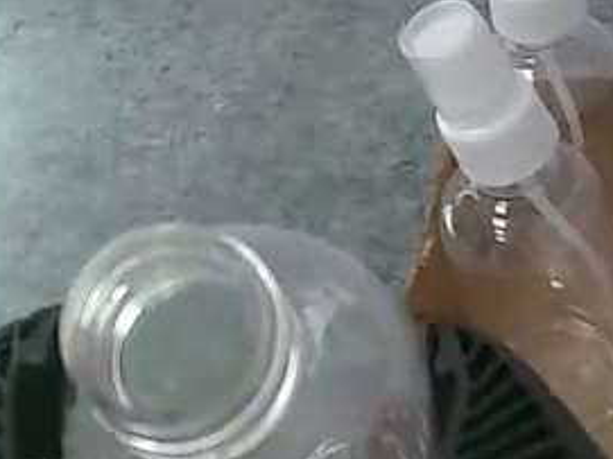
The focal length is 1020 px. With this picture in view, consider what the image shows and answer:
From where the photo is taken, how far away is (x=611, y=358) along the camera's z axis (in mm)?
362

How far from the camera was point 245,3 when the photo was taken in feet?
1.96

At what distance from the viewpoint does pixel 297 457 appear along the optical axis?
0.12 meters

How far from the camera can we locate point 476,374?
0.12 m

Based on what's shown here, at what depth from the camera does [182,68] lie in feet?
1.90

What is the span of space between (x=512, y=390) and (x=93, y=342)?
0.05m

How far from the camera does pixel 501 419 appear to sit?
0.357 feet

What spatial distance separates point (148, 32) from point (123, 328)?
51.3cm

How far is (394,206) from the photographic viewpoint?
47.1 centimetres

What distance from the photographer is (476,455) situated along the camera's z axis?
4.09 inches

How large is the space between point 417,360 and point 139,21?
0.53 m

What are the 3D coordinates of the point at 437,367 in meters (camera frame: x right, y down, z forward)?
(0.015, 0.016, 0.122)

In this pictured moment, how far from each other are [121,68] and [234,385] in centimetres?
50.2

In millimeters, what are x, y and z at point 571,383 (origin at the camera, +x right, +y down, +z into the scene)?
(90, 52, 363)

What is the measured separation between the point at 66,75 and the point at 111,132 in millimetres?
71

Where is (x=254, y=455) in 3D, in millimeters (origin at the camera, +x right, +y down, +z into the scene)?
(-6, 26, 119)

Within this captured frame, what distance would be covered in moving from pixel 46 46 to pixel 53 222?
0.16 m

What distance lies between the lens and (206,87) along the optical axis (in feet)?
1.85
